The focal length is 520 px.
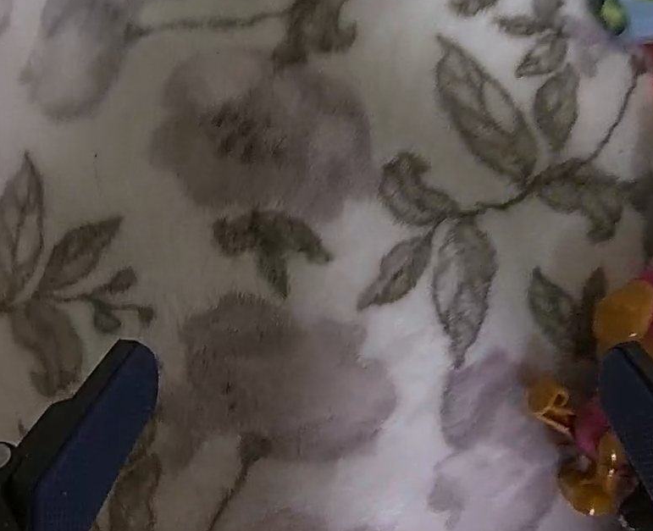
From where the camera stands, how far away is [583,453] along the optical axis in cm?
13.6

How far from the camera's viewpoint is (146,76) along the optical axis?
0.164 metres

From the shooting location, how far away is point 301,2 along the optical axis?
6.66 inches

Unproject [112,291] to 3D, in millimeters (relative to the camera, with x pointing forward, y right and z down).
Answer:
(155, -68, 10)

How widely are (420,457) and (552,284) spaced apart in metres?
0.069

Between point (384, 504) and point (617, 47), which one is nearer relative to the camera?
point (384, 504)

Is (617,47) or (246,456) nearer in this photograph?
(246,456)

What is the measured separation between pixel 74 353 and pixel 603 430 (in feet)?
0.527

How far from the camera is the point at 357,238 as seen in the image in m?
0.158

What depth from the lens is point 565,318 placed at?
15.6 cm

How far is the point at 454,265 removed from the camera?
0.516ft

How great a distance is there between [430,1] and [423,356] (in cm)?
12.6

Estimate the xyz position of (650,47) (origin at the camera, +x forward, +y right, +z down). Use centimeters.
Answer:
(17.0, 13.3, -8.7)

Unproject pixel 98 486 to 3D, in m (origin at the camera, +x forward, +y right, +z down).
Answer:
(0.085, -0.043, 0.042)

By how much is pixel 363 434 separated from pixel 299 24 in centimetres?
13.7

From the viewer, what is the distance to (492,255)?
0.518 feet

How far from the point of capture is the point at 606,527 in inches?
5.73

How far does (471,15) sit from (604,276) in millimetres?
106

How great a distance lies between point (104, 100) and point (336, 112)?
0.082 metres

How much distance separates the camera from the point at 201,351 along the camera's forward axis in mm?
153
